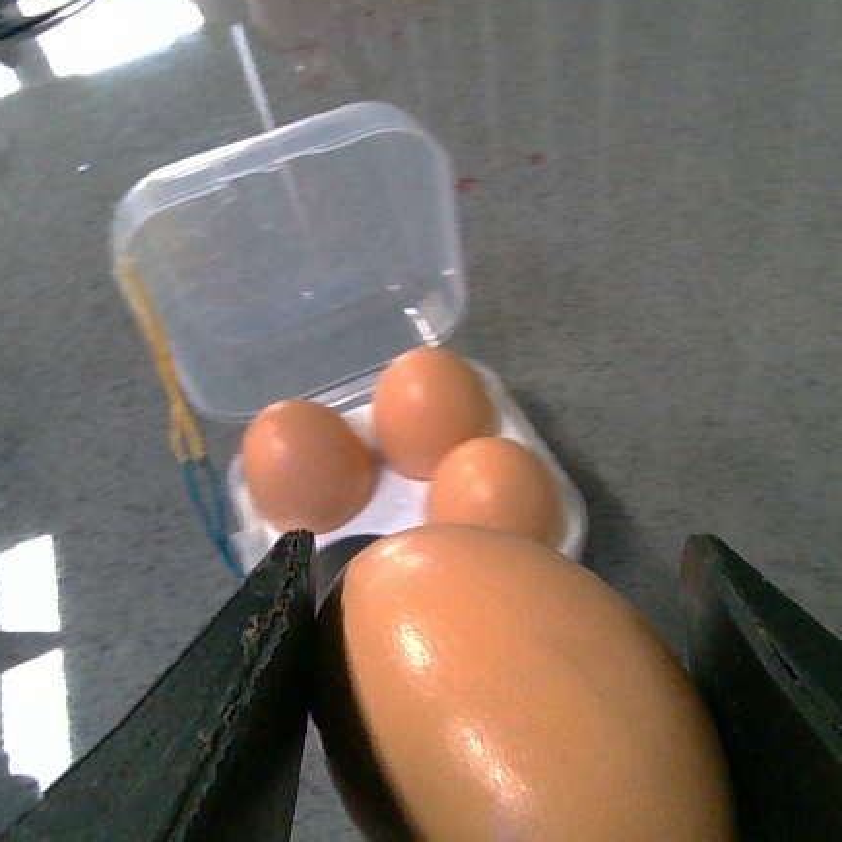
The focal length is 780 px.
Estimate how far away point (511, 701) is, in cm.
7.5
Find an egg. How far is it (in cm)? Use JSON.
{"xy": [503, 701], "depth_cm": 7.5}
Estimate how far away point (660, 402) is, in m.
0.307
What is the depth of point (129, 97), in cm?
64.7
